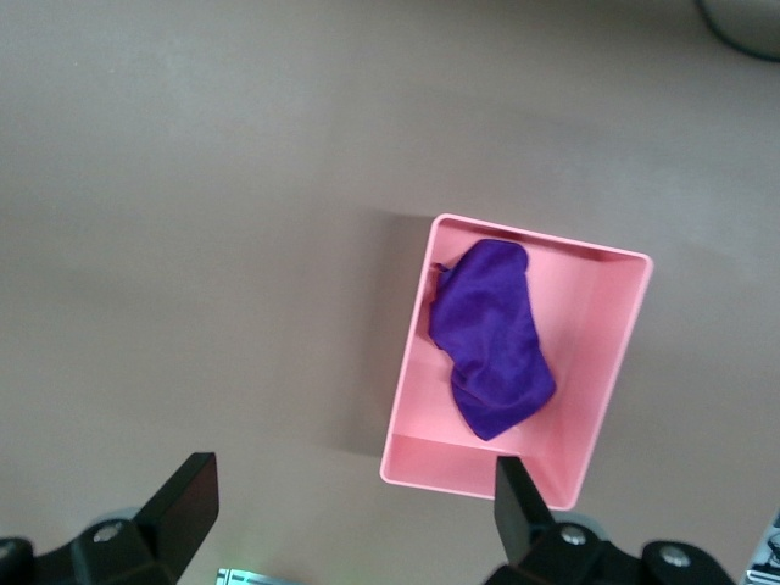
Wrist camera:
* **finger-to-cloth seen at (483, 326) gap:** 44 cm
